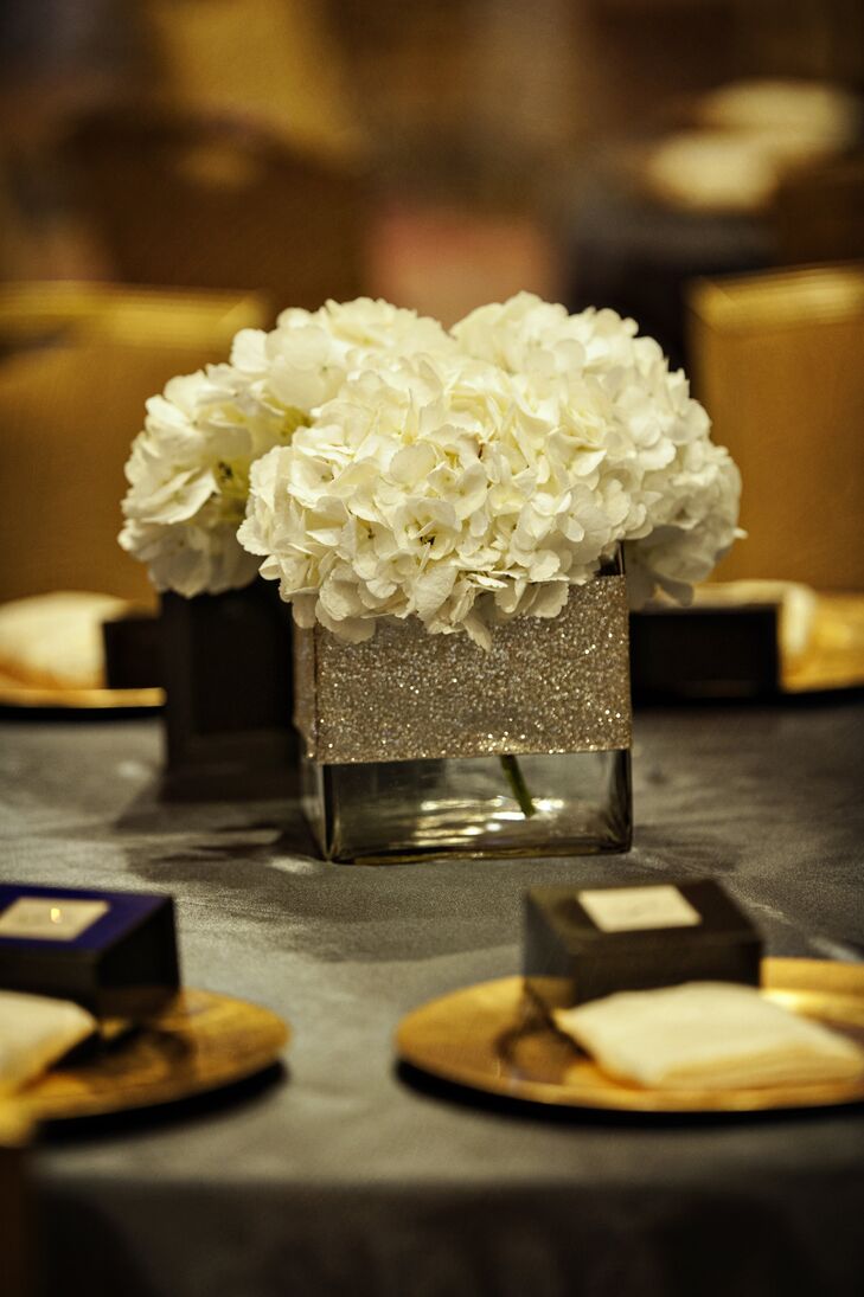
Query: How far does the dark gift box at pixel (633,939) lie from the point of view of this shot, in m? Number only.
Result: 0.853
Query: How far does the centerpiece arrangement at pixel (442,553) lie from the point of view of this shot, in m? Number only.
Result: 1.033
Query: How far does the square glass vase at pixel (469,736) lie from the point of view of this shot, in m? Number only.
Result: 1.102
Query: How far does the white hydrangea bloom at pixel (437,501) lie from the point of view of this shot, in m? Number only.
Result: 1.021
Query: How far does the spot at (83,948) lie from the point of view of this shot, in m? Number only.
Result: 0.862
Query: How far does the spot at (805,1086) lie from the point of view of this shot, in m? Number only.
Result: 0.804
